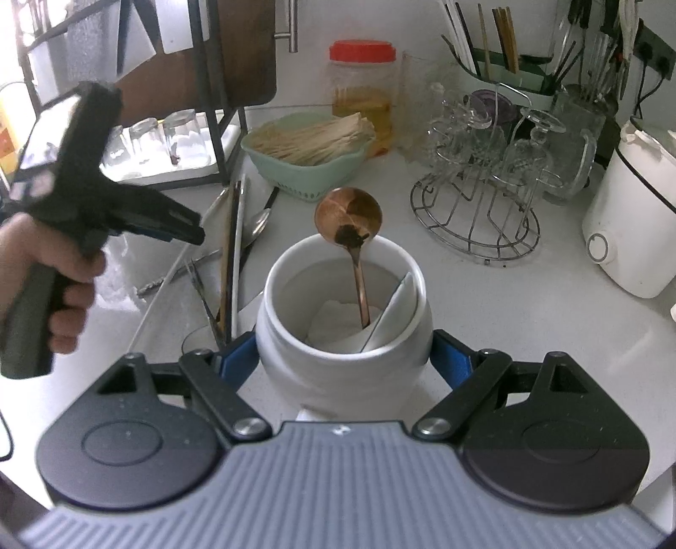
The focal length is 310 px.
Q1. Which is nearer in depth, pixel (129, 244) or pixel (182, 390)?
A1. Pixel (182, 390) is closer.

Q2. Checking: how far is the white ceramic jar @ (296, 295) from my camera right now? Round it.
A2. It's roughly 0.14 m from the lens.

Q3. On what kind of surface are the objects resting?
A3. The objects are resting on a pale, smooth countertop.

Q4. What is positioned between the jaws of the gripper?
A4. A white ceramic jar

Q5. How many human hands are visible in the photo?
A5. There is one human hand visible.

